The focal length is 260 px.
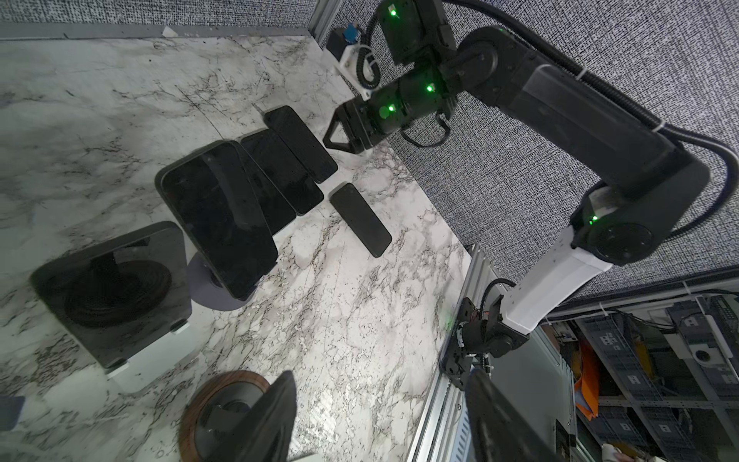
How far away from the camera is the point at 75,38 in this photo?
32.7cm

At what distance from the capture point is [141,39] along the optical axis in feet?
1.24

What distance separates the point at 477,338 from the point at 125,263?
1.774 feet

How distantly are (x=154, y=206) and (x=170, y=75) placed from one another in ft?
0.68

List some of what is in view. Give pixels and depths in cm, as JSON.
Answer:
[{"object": "purple-based phone stand", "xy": [203, 288], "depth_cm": 31.5}]

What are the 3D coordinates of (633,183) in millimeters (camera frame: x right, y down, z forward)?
(276, -56, 282)

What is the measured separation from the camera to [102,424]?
0.23 meters

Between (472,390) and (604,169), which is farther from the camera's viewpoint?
(604,169)

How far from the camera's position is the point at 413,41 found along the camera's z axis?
29.8cm

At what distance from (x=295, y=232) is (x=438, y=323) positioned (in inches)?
13.86

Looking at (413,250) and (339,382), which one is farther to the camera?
(413,250)

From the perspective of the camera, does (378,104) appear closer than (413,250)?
Yes

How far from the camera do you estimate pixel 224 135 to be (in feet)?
1.33

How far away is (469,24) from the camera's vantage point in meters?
0.55

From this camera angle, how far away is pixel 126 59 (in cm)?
35.4

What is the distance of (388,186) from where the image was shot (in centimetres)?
63.0

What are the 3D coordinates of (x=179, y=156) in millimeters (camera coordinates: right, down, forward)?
(-274, -103, 352)

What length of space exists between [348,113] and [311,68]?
0.34 m
